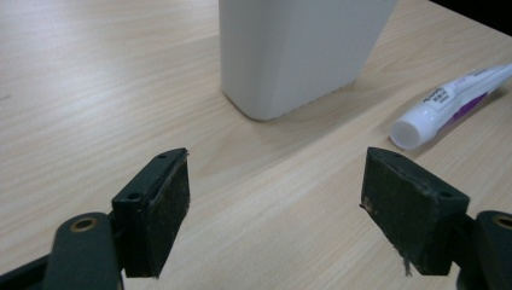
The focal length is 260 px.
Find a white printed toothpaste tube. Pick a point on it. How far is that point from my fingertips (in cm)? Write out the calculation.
Where the fingertips would meet: pixel (278, 162), depth: about 11.4 cm
White printed toothpaste tube: pixel (452, 99), depth: about 23.4 cm
Ahead = object depth - fingertip depth = 23.4 - 11.4 = 12.0 cm
Right of the fingertips: about 16.7 cm
Down from the fingertips: about -4.8 cm
Straight-line distance = sqrt(ahead^2 + right^2 + down^2) = sqrt(12.0^2 + 16.7^2 + (-4.8)^2) = 21.1 cm
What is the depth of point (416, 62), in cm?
32.9
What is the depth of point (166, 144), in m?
0.200
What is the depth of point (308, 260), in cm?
15.8
